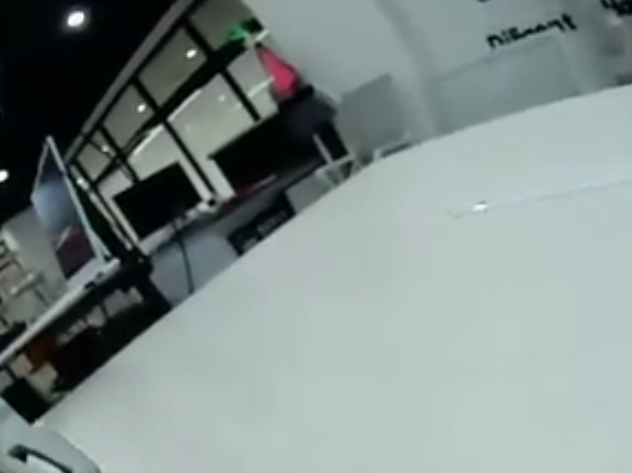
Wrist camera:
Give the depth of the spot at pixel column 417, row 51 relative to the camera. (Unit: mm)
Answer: 1980 mm
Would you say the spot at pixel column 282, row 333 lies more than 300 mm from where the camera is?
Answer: yes
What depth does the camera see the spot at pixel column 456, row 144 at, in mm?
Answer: 796 mm
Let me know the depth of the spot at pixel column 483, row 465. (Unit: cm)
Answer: 15.8 cm
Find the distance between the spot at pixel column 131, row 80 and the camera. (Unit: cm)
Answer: 376.0 cm
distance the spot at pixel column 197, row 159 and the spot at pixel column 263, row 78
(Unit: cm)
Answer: 101.0 cm
